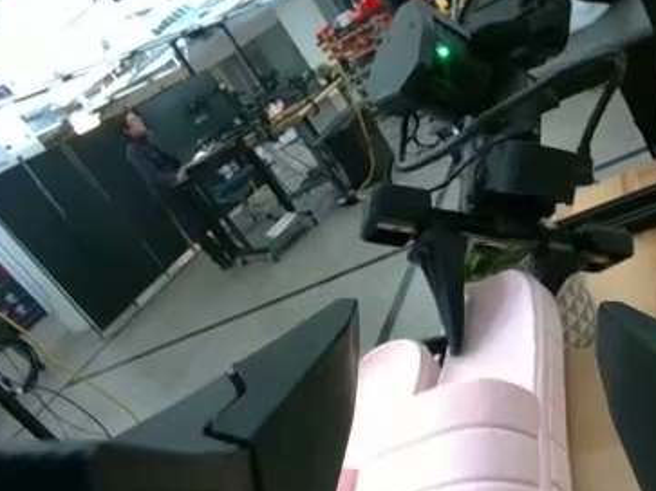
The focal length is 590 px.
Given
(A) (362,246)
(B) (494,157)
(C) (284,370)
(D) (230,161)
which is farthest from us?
(D) (230,161)

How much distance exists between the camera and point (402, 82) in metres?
0.369

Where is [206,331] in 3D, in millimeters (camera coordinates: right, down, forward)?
(-772, 563, 4076)

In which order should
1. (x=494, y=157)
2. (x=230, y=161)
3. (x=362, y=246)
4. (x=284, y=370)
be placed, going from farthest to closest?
(x=230, y=161), (x=362, y=246), (x=494, y=157), (x=284, y=370)

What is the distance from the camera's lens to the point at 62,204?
5.024m

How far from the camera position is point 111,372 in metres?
4.464

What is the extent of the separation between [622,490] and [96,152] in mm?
5363

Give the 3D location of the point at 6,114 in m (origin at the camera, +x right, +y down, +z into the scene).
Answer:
(-2.413, -1.008, 4.869)

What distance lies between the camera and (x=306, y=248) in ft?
14.140

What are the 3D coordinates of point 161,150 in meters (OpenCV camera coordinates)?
(-1.260, -0.742, 4.791)

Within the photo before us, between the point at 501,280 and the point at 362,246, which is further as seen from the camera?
the point at 362,246

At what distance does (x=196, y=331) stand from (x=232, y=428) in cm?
426.0

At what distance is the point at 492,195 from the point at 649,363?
0.299 metres

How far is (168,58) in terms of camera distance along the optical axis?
5097mm

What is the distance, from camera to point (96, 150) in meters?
5.147

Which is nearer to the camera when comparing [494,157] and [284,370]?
[284,370]

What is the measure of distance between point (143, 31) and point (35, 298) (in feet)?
7.710

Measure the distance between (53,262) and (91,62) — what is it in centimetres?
162.5

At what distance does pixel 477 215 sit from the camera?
1.222ft

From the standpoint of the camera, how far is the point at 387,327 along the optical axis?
2681 millimetres

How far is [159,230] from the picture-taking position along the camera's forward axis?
5.432 metres

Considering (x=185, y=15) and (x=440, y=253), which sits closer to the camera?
(x=440, y=253)

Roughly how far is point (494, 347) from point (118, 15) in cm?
532.5
